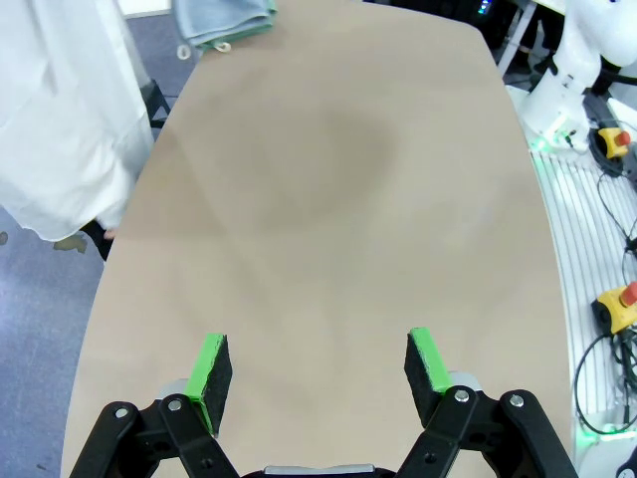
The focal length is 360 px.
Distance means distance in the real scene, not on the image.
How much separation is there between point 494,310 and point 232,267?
318 mm

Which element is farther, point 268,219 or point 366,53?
point 366,53

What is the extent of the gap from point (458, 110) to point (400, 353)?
16.88 inches

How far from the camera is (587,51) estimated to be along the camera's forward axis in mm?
532

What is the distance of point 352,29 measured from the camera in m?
0.66

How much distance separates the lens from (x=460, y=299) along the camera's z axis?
0.40 meters

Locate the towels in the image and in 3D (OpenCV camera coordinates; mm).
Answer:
(224, 21), at (-175, -421, 570)

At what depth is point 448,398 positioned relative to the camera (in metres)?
0.09

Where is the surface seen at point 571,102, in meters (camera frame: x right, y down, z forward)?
(0.588, -0.333, 0.640)

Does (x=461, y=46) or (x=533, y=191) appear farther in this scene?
(x=461, y=46)

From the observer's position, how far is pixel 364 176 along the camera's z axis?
18.74 inches

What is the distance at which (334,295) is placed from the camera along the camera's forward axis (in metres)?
0.40

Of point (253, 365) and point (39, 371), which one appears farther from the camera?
point (39, 371)

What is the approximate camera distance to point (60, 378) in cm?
109.5

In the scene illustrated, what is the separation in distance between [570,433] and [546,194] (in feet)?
1.73

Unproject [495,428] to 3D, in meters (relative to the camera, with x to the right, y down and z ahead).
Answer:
(0.051, 0.052, 0.085)

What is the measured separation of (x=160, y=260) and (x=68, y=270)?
126.7cm

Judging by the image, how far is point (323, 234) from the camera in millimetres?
432
